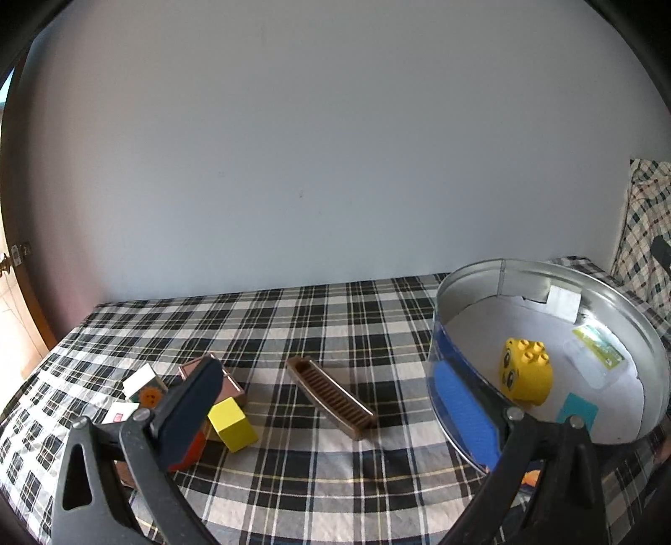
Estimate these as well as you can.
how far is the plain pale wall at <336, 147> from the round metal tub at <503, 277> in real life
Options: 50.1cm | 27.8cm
27.8cm
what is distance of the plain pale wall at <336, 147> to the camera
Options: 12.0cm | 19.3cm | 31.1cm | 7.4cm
31.1cm
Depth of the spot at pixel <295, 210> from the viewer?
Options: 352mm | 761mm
352mm
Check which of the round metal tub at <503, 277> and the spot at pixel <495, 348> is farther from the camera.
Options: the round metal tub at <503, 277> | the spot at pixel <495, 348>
the round metal tub at <503, 277>
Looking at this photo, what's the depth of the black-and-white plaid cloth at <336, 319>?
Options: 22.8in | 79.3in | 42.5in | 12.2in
12.2in
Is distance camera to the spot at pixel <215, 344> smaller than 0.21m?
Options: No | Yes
No
